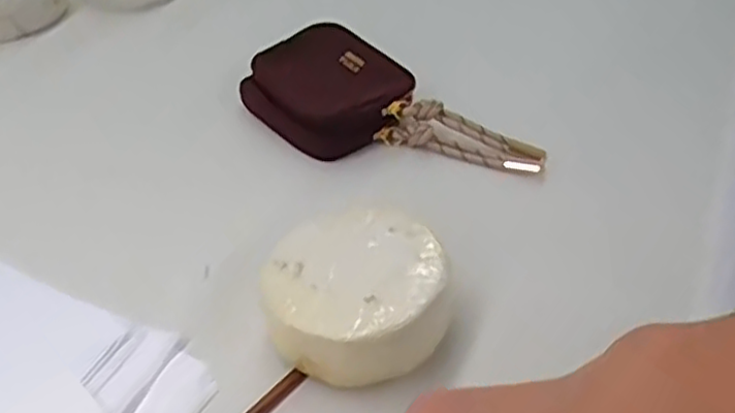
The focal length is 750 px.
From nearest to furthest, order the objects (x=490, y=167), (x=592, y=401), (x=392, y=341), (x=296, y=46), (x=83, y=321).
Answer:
(x=592, y=401), (x=392, y=341), (x=83, y=321), (x=490, y=167), (x=296, y=46)

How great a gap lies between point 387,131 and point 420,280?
0.172m

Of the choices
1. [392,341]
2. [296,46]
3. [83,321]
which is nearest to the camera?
[392,341]

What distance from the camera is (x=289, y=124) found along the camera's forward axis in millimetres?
517

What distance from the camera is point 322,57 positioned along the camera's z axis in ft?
1.809

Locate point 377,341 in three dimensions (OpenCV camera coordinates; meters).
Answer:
(0.005, 0.062, 0.346)

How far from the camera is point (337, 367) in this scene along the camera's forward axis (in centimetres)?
36.0

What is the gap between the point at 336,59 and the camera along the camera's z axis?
551 millimetres

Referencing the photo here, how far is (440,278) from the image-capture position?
371mm

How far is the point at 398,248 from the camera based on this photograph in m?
0.390

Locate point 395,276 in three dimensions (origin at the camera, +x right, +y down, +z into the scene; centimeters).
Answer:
(1.4, 3.5, 37.5)

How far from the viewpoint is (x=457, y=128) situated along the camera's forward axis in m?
0.511

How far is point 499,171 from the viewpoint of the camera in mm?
499

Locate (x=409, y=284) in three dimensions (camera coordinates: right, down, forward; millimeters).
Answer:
(21, 39, 370)

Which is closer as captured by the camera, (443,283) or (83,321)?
(443,283)

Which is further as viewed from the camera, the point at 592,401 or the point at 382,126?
the point at 382,126

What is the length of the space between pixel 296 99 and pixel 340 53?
61 mm

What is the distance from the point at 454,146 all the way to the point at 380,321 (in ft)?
0.635

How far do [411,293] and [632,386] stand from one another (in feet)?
0.504

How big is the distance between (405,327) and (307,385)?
0.212 ft

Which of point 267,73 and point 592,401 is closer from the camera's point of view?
point 592,401

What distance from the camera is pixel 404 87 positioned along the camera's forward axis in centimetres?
51.8
